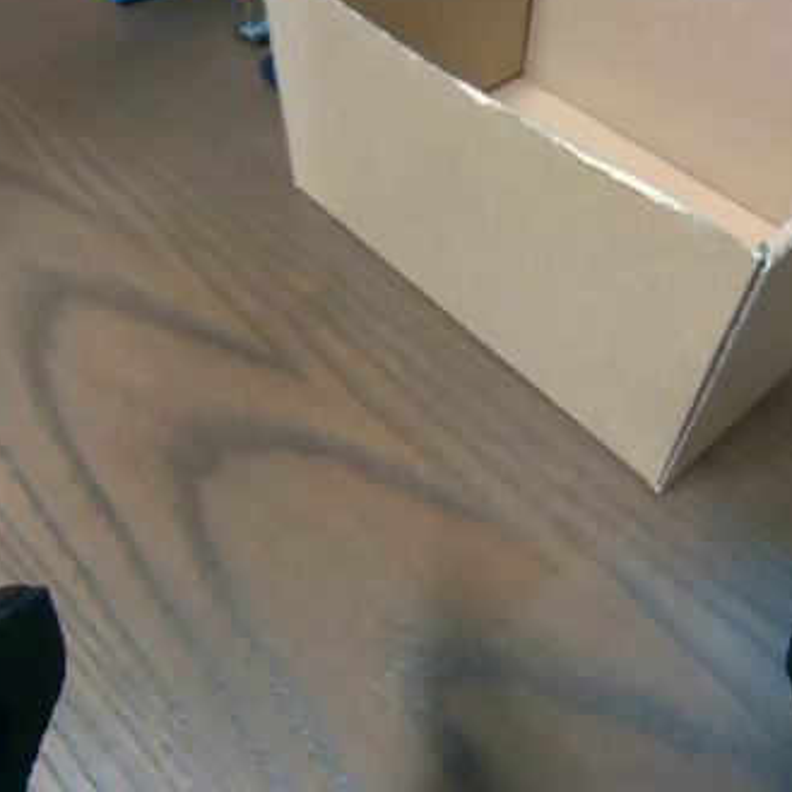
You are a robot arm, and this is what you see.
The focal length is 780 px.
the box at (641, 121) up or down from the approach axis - Up
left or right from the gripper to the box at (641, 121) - Right
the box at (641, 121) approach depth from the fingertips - 25.6cm
